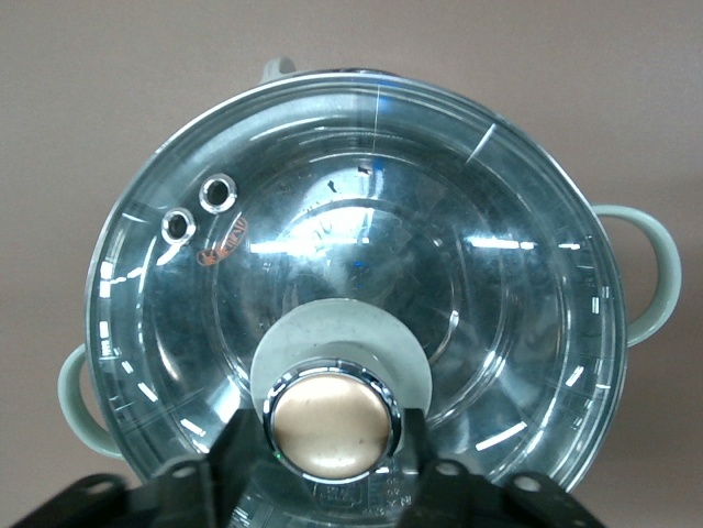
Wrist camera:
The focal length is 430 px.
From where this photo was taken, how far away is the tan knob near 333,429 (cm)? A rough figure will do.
Approx. 14 cm.
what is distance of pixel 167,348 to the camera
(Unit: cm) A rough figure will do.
Approx. 21 cm.
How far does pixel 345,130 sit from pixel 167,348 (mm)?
Approx. 133 mm.
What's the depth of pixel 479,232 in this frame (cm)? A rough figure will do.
Approx. 19 cm.
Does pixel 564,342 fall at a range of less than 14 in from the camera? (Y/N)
Y.
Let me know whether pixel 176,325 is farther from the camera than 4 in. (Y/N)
Y.
